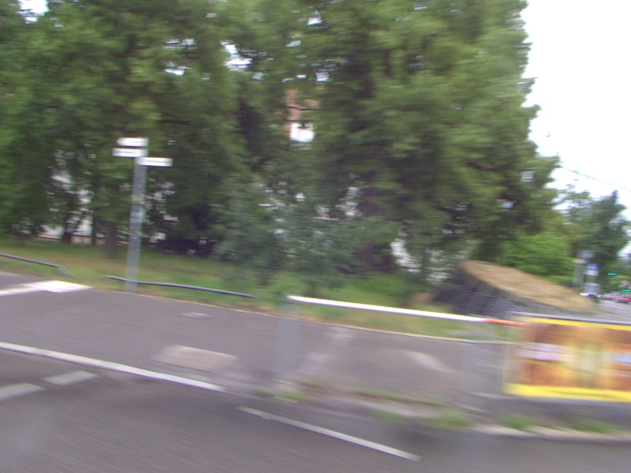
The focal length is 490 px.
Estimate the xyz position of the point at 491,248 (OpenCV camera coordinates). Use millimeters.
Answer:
(7131, 492, 19937)

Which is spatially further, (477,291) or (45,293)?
(477,291)

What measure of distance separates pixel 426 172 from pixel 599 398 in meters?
6.44

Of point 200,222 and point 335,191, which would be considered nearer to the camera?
point 335,191

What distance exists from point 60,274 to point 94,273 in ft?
3.42

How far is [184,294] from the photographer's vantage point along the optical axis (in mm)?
9914

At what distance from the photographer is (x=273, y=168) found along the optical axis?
63.3ft

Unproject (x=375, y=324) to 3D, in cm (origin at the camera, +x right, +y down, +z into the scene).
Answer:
(116, 163, 928)

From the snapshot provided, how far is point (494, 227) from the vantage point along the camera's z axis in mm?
20533

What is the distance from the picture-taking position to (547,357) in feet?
17.6

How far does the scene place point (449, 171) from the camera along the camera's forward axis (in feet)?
37.2

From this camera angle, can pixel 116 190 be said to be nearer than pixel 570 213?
Yes

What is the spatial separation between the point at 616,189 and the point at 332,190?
29.2 metres

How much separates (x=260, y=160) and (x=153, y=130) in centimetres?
1154

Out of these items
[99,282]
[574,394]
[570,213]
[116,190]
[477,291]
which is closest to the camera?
[574,394]

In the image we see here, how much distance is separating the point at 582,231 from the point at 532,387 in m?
39.7

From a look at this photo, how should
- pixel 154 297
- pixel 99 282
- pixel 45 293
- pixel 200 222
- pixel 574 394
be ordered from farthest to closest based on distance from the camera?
1. pixel 200 222
2. pixel 99 282
3. pixel 154 297
4. pixel 45 293
5. pixel 574 394

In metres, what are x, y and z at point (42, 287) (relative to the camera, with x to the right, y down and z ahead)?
(-5.27, 0.96, 9.30)

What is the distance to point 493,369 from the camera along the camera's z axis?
705 centimetres

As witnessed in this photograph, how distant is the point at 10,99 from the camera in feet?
39.8

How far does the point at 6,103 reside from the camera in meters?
11.8

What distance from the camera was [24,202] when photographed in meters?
15.1

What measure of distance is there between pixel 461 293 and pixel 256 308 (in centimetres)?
547
